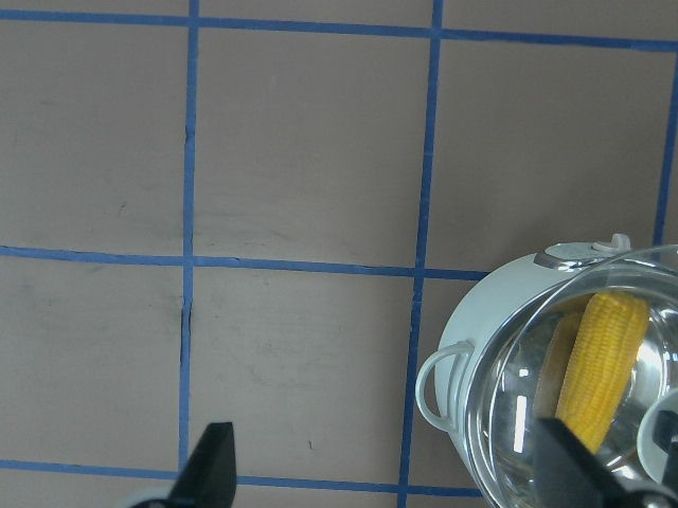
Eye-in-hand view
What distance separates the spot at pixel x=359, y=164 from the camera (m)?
0.497 meters.
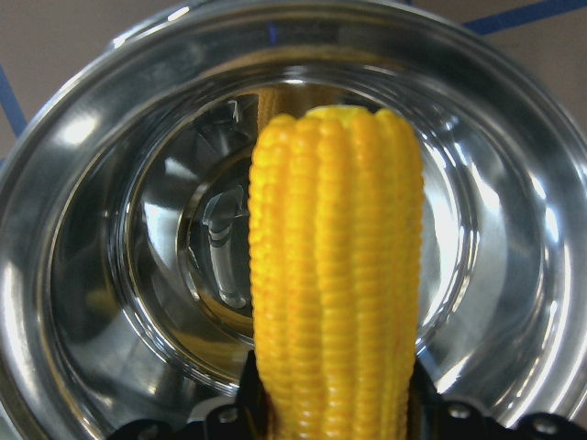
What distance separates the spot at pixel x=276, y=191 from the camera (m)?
0.110 meters.
